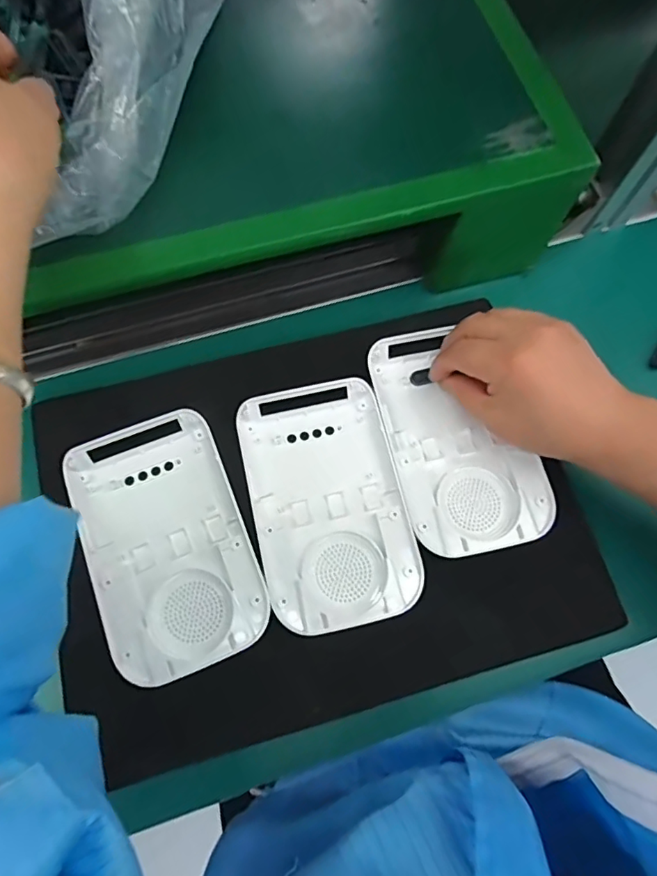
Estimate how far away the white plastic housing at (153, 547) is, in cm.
33.1
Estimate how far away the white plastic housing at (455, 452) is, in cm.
35.7
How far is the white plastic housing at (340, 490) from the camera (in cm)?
34.5
